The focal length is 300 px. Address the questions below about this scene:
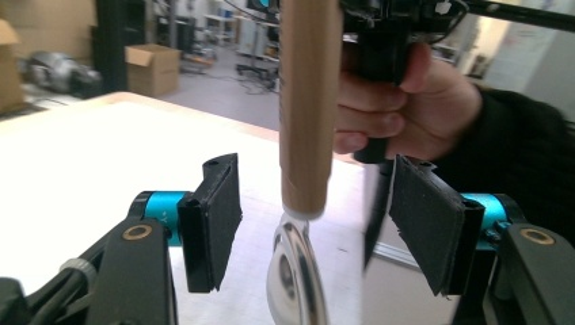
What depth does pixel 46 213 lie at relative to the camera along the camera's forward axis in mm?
298

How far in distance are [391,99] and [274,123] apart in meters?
2.302

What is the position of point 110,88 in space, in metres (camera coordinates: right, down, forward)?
(-0.785, -0.327, 1.295)

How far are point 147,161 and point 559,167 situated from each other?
1.461 ft

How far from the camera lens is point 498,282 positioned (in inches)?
2.68

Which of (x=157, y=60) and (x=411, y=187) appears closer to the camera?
(x=411, y=187)

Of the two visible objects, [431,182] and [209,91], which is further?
[209,91]

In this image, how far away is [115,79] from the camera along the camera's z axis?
127.3 centimetres

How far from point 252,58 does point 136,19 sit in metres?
1.471

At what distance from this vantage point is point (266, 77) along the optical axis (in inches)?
146.86

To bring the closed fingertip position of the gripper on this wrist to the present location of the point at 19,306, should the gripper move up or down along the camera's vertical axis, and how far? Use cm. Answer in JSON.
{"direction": "down", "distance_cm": 1.6}

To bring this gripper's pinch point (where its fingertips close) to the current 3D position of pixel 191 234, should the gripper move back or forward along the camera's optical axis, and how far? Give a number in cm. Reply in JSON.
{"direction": "back", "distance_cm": 4.0}

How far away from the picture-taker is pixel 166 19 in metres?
3.250

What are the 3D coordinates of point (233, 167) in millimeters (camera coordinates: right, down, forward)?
(-19, 2, 103)

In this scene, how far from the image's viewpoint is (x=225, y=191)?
0.089 meters

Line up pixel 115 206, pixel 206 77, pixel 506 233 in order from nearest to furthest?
pixel 506 233 → pixel 115 206 → pixel 206 77

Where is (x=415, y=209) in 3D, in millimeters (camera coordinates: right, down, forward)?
(39, 14, 90)

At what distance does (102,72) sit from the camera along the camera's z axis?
49.96 inches

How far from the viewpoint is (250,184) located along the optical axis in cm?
41.5

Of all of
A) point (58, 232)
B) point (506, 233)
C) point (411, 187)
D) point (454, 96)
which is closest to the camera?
point (506, 233)

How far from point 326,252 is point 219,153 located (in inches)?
9.73

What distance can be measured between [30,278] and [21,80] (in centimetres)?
219.8

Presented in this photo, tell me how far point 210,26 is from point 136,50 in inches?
93.55

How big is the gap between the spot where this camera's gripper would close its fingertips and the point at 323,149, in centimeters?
2.1

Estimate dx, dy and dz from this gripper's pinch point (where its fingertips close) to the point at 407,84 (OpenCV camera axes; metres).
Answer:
(0.058, -0.051, 0.051)

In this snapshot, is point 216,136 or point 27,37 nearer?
point 216,136

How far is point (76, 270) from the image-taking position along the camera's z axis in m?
0.062
